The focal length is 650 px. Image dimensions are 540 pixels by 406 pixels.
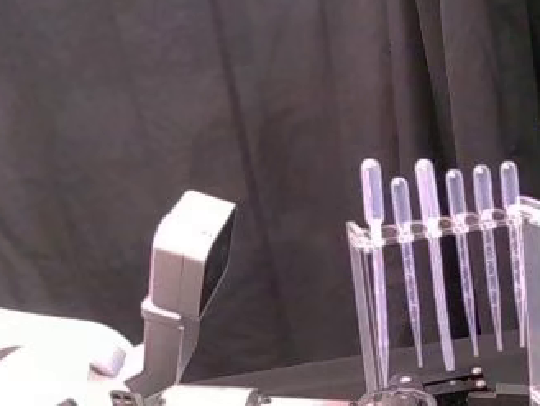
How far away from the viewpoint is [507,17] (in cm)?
80.7

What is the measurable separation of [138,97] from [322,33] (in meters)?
0.355

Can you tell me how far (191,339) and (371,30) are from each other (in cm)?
84.7

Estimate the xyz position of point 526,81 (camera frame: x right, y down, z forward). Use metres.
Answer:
(0.340, -0.162, 0.825)

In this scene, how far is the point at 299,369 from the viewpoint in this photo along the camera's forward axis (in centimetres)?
71.3

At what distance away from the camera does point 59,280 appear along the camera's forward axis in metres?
1.312

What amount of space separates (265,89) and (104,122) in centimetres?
30.5

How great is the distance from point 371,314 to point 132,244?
0.832 metres

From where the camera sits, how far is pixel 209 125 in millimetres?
1212

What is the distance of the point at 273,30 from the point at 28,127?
0.489 meters

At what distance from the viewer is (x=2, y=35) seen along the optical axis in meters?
1.234

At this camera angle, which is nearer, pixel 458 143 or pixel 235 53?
pixel 458 143

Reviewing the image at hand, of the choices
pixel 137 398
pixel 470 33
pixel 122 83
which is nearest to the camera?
pixel 137 398

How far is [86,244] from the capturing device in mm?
1290

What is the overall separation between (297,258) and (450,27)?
56.6 centimetres

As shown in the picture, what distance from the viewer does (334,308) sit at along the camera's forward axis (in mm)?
1241

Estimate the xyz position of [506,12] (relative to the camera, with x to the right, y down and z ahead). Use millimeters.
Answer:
(306, -247, 805)

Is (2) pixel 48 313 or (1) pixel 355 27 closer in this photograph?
(1) pixel 355 27

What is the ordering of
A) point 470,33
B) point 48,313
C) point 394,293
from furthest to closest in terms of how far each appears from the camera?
point 48,313, point 394,293, point 470,33

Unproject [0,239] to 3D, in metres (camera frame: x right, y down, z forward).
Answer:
(-0.510, 0.070, 1.311)

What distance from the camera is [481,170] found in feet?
1.667

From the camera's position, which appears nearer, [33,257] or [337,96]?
[337,96]

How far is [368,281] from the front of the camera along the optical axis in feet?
1.695
